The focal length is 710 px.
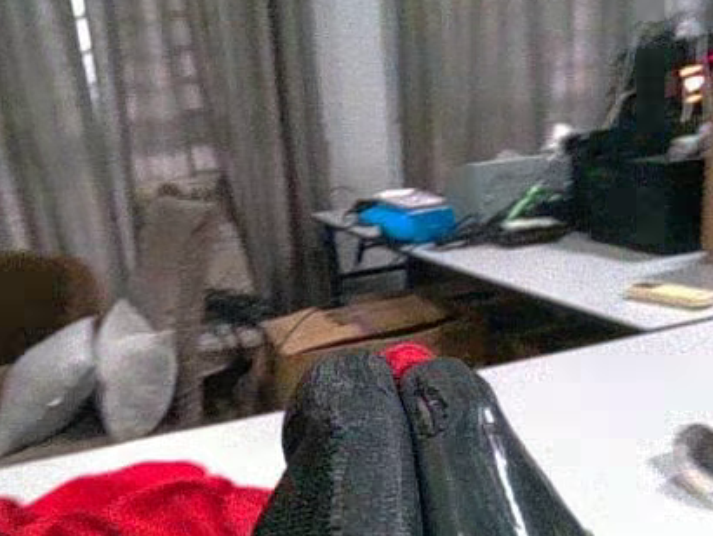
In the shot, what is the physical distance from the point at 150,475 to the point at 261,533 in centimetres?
52.7

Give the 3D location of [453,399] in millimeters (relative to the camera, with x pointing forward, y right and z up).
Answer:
(80, 11, -15)

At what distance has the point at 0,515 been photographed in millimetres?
398

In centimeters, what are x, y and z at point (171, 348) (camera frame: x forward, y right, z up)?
(137.5, -36.8, -16.1)

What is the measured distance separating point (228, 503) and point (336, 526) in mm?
453

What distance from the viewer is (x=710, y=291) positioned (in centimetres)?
102.9

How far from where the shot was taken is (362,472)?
6.6cm

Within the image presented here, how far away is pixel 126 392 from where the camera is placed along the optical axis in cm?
132.2

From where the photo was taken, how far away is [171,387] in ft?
4.49

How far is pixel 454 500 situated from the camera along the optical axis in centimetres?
6.4

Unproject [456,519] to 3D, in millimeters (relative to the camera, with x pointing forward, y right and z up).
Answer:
(62, 9, -23)

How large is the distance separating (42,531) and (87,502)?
0.09 m

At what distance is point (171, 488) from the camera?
492mm

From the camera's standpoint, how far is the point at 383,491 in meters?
0.06

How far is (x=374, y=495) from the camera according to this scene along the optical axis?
6.3 cm
